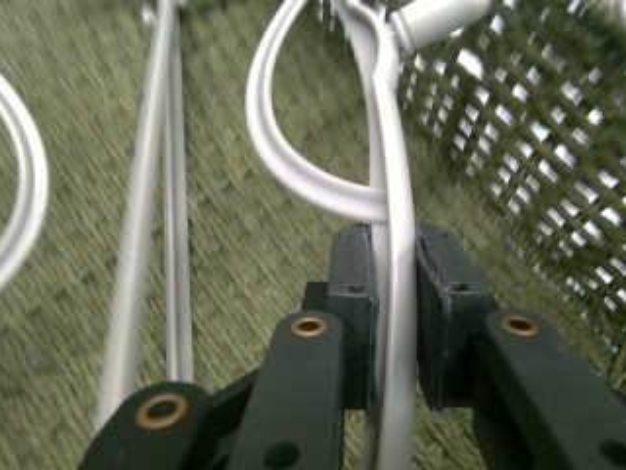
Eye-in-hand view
Operator: How far from the camera would you say the spot at pixel (206, 151) is?
1. 22.4 cm
2. 43.3 cm
Robot: 1
Operator: How far from the camera would you say the spot at pixel (445, 267) is?
1. 78.8 cm
2. 8.1 cm
3. 17.2 cm
4. 36.8 cm
Robot: 2
Operator: How far from the camera would you say the spot at pixel (102, 220) is?
1. 45.7 cm
2. 21.0 cm
Robot: 2
Operator: How far from the camera would you say the spot at pixel (360, 114) is?
1. 43.3 cm
2. 23.3 cm
Robot: 2
